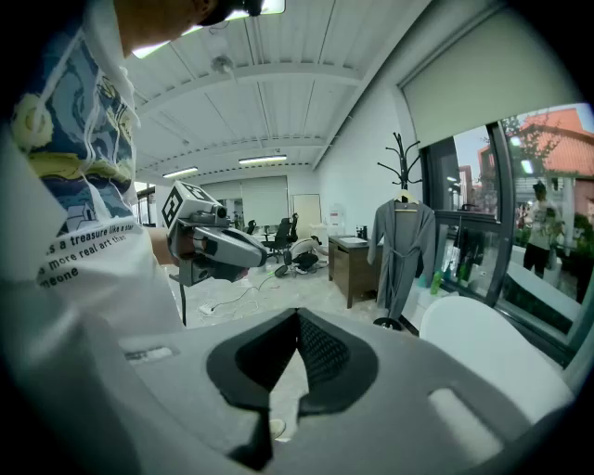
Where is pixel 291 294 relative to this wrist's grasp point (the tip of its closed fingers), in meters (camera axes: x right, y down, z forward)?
(-0.077, 0.765, 1.812)

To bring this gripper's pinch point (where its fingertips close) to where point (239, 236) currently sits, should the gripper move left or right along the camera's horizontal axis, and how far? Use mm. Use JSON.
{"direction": "left", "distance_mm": 91}

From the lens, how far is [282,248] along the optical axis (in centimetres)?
349.5

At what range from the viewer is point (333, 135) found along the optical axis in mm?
2504

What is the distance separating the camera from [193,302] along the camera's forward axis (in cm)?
162.1

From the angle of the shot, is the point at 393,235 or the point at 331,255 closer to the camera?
the point at 393,235

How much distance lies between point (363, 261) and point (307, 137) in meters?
3.052

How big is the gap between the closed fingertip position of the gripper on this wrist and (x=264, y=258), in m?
0.084

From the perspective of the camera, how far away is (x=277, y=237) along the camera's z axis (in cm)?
363.3

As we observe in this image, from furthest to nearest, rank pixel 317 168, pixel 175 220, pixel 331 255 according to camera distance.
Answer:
pixel 317 168
pixel 331 255
pixel 175 220

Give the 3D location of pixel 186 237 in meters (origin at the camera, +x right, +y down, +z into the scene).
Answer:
(-0.168, 0.001, 0.178)

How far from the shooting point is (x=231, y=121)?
196.0cm

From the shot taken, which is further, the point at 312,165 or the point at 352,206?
the point at 312,165

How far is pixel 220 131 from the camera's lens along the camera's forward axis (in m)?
2.205

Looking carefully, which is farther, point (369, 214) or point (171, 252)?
point (369, 214)

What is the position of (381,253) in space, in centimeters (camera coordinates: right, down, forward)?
(96.6, 18.7, 146.3)

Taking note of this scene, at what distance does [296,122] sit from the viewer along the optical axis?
2.286m

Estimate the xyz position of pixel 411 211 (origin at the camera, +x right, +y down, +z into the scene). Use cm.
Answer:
(80.0, -17.9, 81.9)

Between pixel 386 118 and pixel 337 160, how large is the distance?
1706 mm

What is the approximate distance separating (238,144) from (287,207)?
2518 millimetres

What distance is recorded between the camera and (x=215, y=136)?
2.358 m

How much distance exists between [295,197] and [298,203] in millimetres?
241

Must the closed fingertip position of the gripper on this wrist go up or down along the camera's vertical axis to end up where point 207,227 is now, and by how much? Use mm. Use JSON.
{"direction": "up", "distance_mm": 68}

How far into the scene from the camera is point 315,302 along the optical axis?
1.697m

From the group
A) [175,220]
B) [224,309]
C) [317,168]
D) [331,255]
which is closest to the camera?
[175,220]

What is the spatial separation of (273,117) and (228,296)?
3096 millimetres

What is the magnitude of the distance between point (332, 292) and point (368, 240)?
88.0cm
